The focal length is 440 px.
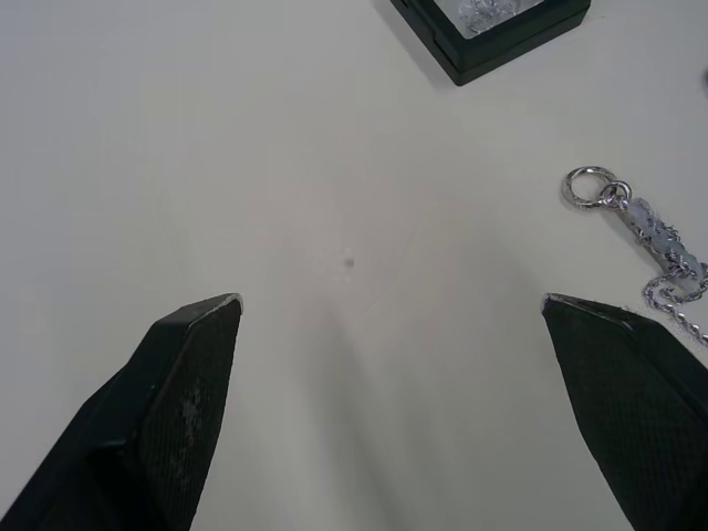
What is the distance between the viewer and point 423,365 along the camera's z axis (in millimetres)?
168

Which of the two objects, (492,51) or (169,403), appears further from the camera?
(492,51)

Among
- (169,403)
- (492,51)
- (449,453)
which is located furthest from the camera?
(492,51)

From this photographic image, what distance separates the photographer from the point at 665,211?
6.91 inches

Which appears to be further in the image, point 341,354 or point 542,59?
point 542,59

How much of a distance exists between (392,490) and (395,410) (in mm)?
27

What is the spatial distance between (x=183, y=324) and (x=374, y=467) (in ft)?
0.368

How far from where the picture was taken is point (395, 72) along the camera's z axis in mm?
221

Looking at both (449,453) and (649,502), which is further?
(449,453)

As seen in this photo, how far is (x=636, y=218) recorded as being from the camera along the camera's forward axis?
6.72 inches

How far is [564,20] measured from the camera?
19.9 cm

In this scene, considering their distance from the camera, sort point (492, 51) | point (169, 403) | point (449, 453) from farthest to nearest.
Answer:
point (492, 51) → point (449, 453) → point (169, 403)

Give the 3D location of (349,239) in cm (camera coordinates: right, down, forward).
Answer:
(-0.3, -1.2, 19.2)

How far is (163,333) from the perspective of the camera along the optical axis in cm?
7.1

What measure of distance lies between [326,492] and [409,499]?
3.0 centimetres

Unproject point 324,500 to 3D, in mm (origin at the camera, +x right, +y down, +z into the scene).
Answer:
(-11, 84, 155)

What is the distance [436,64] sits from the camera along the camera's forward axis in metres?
0.218

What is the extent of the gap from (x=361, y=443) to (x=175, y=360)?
114 millimetres

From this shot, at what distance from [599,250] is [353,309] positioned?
0.102 meters

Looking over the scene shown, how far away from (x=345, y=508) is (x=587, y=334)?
0.113 m

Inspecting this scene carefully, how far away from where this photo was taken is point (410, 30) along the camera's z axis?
22.7cm

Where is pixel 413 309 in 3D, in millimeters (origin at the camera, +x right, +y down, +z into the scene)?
(23, 17, 176)

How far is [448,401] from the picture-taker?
16.0cm
